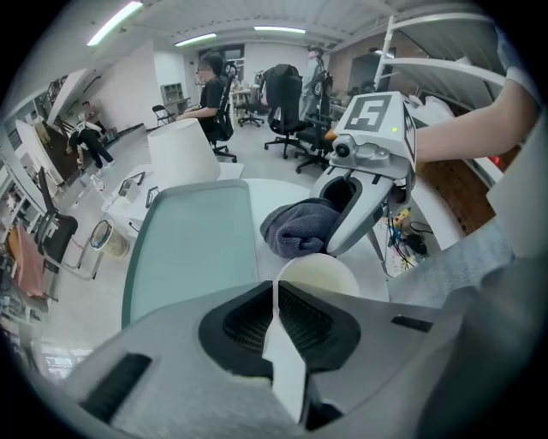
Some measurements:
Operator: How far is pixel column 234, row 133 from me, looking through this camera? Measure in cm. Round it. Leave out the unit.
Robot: 218
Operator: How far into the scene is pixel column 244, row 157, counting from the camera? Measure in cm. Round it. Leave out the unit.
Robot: 163
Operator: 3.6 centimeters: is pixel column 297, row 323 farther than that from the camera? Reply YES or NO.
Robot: YES.
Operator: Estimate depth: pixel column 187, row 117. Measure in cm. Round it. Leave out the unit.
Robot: 84
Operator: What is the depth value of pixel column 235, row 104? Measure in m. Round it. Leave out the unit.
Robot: 2.23
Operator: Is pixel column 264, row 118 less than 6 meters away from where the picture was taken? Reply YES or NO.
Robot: YES.
